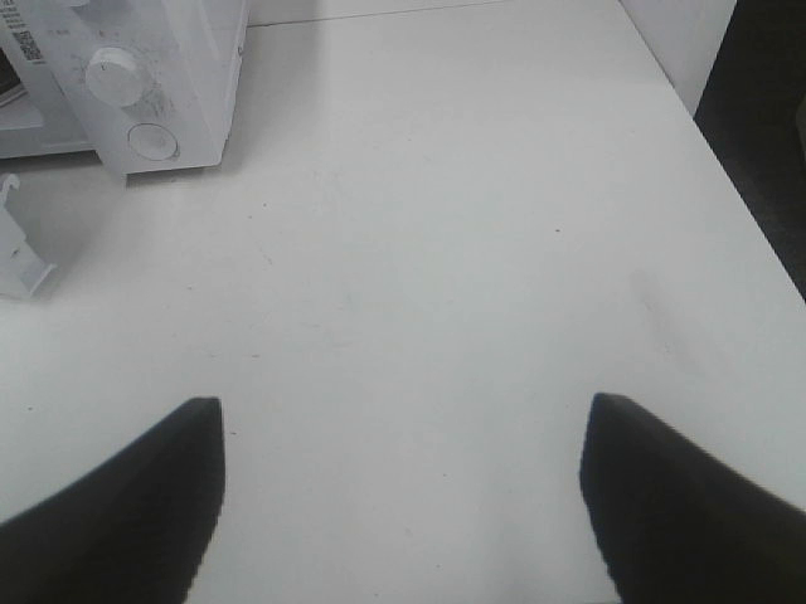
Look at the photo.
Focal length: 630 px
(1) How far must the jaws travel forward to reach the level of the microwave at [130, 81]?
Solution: Roughly 35.7 centimetres.
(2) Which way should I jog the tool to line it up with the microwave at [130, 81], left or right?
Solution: Left.
